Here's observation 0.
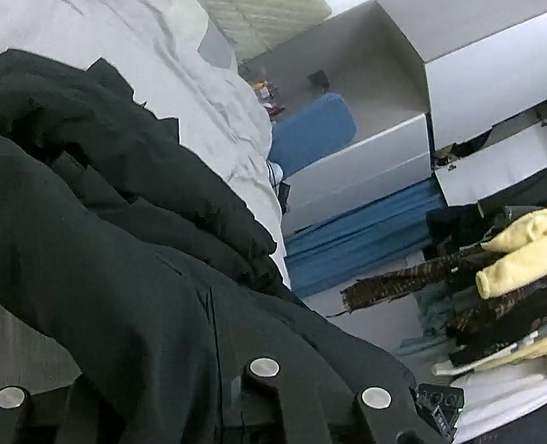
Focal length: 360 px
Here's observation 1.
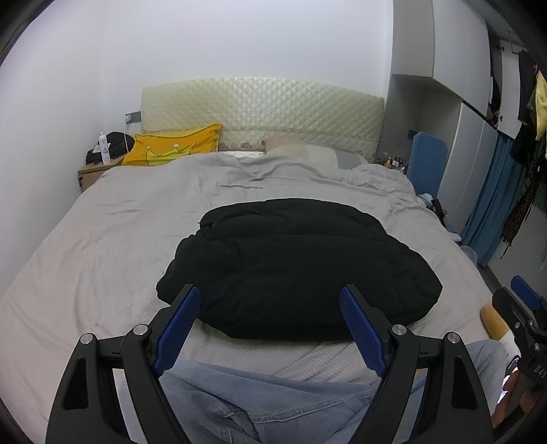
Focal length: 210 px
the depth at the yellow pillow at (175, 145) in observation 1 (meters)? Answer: The camera is 1.13 metres from the yellow pillow at (175, 145) in observation 1.
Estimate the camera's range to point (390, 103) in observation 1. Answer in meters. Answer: It's roughly 1.19 metres from the lens.
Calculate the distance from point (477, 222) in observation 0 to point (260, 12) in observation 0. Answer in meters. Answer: Roughly 1.37 metres in a straight line.
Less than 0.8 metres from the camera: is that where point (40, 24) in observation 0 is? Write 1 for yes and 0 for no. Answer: 1
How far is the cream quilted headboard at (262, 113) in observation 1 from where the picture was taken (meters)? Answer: The depth is 1.24 metres.
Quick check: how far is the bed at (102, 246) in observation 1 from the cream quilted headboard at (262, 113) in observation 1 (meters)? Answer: Just about 1.19 metres.
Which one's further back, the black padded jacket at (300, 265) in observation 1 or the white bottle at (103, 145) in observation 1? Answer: The white bottle is more distant.
